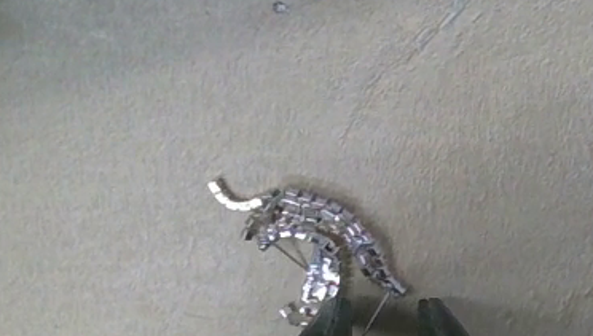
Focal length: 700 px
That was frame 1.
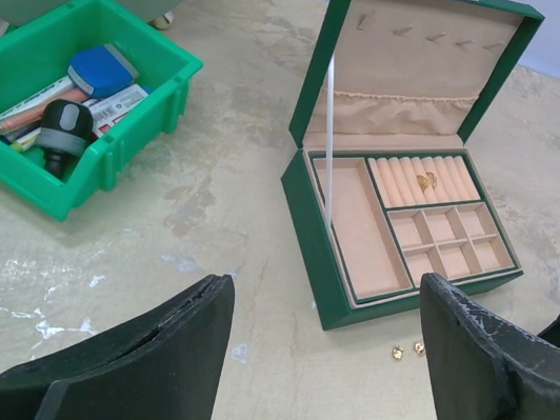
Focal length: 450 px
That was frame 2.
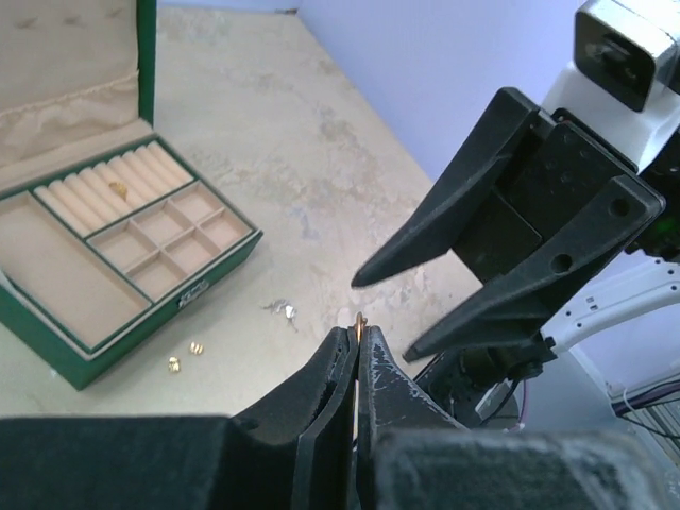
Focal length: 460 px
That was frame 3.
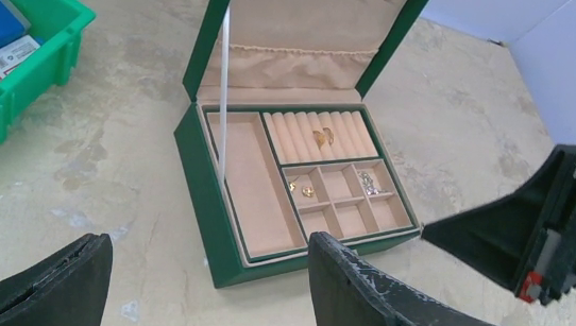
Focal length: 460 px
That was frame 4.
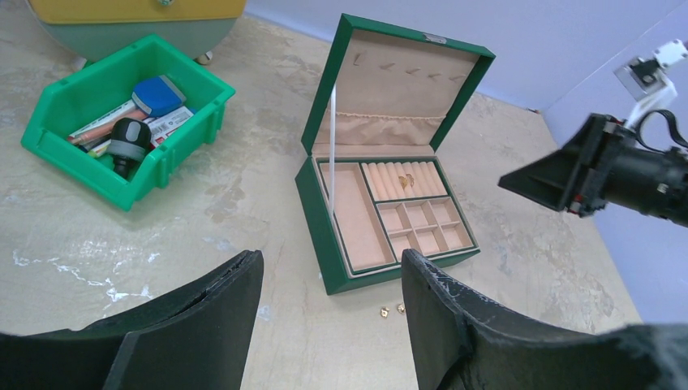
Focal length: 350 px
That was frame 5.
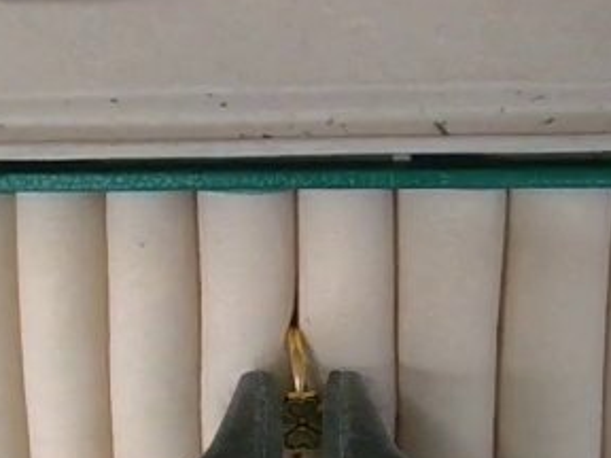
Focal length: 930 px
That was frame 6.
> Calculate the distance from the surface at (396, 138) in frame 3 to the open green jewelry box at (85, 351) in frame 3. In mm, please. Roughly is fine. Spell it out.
Seven hundred millimetres
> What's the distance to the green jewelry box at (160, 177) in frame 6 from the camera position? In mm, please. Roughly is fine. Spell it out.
One hundred forty-two millimetres
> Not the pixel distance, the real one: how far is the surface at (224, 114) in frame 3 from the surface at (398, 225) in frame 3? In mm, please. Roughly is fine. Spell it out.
Three hundred twenty-three millimetres
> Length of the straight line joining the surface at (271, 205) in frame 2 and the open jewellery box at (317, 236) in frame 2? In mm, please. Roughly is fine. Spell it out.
Seventy-three millimetres
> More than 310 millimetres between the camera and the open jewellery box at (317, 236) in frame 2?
Yes
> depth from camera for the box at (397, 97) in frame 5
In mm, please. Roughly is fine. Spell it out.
Four hundred seventy millimetres
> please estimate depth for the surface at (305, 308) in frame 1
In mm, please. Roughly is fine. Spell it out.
One hundred fifty-five millimetres
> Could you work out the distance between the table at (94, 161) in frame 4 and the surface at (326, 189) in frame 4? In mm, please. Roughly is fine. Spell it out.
Two hundred thirty-three millimetres
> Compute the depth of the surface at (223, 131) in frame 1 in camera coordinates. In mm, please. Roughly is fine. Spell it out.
One hundred forty-nine millimetres
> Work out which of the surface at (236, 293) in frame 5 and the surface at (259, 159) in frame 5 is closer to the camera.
The surface at (236, 293) in frame 5
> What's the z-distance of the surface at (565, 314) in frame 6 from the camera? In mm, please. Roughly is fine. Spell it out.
One hundred forty-one millimetres
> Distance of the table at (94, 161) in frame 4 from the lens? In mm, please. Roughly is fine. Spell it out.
Four hundred sixteen millimetres
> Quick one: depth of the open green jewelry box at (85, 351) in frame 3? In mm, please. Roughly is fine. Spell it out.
Three hundred eighty-one millimetres
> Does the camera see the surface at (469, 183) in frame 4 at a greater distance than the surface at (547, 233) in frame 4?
Yes
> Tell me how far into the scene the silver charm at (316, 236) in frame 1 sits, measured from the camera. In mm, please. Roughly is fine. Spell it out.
One hundred fifty millimetres
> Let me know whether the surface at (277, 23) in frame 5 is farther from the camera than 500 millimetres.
Yes
